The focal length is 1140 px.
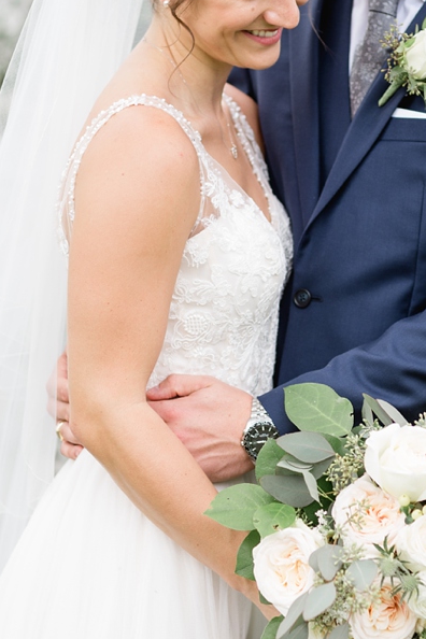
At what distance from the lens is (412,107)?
7.42ft

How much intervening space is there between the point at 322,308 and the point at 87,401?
55 cm

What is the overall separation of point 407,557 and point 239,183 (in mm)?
904

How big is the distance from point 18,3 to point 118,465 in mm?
2564

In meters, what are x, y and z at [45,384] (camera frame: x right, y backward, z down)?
(-0.36, -2.49, 0.14)

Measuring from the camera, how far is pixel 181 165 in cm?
203

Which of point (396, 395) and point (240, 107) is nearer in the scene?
point (396, 395)

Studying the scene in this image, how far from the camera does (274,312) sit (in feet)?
7.88

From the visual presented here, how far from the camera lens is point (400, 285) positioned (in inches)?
89.7

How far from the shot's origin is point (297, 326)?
2.39 metres

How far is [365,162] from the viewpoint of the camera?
2.29 metres

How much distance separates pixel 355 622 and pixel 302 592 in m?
0.09

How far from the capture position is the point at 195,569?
2227 millimetres

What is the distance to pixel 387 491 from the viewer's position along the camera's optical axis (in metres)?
1.76

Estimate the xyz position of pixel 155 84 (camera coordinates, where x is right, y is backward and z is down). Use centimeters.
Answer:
(-11, -215, -45)

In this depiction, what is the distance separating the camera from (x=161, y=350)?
2244 mm

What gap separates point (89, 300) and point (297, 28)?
91cm

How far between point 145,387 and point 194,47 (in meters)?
0.66

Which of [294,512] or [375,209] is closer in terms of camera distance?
[294,512]

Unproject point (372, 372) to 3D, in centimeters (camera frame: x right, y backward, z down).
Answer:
(30, -214, 10)
